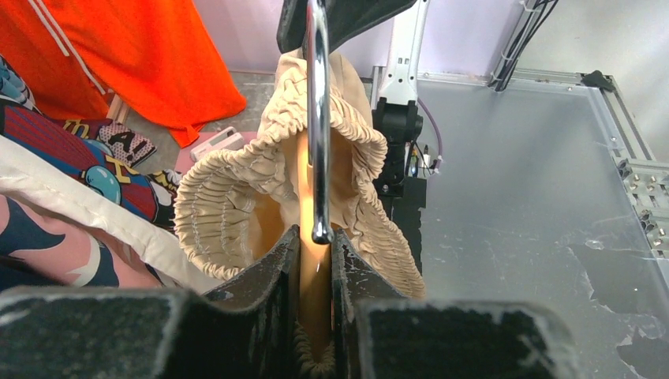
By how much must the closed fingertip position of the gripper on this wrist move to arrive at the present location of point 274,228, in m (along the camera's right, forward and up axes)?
(-0.024, 0.021, -0.001)

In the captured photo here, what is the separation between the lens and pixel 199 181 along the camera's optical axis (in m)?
0.146

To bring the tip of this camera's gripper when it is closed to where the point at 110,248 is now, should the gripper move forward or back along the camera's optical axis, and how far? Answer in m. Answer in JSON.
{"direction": "forward", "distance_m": 0.172}

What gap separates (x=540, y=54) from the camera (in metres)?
0.881

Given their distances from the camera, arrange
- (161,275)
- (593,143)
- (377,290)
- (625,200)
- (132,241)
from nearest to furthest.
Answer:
1. (377,290)
2. (132,241)
3. (161,275)
4. (625,200)
5. (593,143)

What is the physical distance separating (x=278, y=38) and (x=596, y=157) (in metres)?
0.761

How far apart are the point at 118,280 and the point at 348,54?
0.696 m

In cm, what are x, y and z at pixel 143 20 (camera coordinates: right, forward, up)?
(-32.6, 57.6, 29.2)

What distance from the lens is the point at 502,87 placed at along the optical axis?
79.8 centimetres

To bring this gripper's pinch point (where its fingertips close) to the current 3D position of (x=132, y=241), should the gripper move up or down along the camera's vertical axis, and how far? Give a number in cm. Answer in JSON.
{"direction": "down", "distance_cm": 3.3}

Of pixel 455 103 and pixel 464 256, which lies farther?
pixel 455 103

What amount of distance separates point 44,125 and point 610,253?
2.563ft

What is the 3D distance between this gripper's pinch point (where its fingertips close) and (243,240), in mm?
42

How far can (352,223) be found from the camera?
0.607ft

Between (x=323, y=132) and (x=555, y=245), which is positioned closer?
(x=323, y=132)

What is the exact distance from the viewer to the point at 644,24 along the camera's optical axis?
33.03 inches

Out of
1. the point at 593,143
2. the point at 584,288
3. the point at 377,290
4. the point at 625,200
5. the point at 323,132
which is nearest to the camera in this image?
the point at 377,290

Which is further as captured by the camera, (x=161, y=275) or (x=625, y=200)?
(x=625, y=200)

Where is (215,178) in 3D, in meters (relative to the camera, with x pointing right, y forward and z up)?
(-0.051, 0.148, 0.006)

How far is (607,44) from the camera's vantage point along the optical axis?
34.64 inches

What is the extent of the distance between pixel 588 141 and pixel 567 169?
0.105 metres

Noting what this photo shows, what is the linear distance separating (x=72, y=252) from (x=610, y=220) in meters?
0.778

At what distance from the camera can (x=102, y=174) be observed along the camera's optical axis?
343 millimetres

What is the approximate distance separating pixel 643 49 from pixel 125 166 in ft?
3.969

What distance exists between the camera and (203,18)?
31.62 inches

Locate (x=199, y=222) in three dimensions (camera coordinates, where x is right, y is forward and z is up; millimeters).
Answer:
(-61, 154, -14)

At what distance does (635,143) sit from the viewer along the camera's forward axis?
0.706 metres
